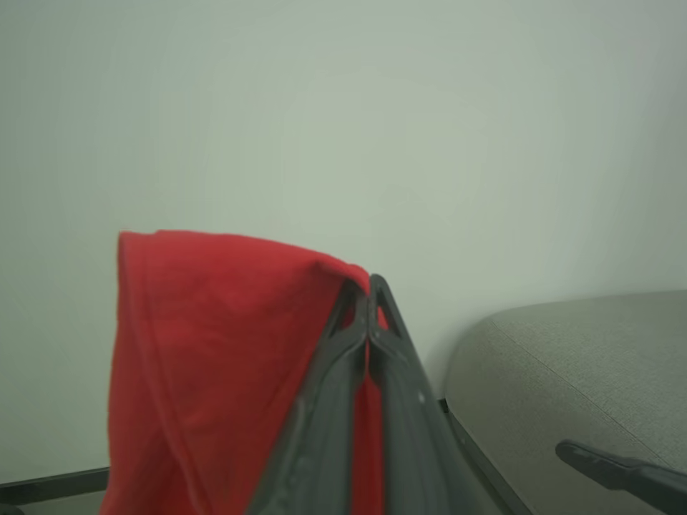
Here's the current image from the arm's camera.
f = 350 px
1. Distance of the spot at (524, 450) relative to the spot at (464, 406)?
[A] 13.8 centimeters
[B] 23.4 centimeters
A
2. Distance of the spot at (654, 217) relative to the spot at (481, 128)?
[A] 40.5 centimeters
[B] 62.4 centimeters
B
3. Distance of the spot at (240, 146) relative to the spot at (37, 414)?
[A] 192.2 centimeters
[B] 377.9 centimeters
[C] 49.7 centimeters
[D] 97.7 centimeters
C
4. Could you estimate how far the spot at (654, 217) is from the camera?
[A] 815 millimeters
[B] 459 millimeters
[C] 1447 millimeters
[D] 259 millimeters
A
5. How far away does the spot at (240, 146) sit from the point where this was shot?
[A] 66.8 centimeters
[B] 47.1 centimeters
B
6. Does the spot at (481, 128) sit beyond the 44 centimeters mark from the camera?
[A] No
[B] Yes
B
